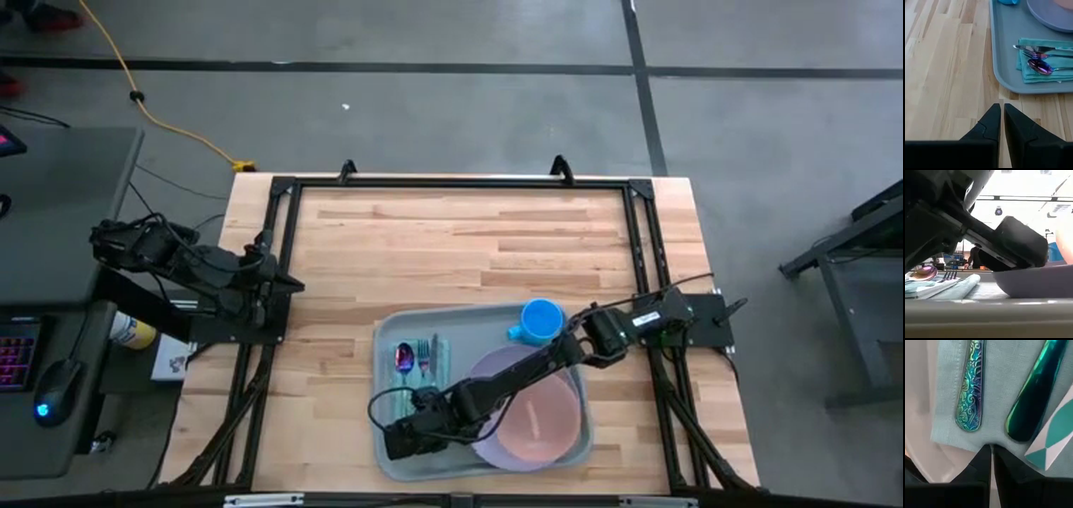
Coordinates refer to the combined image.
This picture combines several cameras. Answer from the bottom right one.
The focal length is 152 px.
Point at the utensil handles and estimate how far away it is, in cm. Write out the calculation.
Pixel: (970, 392)
Edges: (961, 385), (982, 386)
Size in pixels = √((982 − 961)² + (386 − 385)²) = 21 px
True size ≈ 1.3 cm
Distance from the camera = focal length × true size ÷ size in pixels = 152 × 1.3 ÷ 21 = 9.4 cm
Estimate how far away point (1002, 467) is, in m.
0.075
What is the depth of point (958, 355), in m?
0.085
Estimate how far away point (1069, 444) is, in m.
0.075
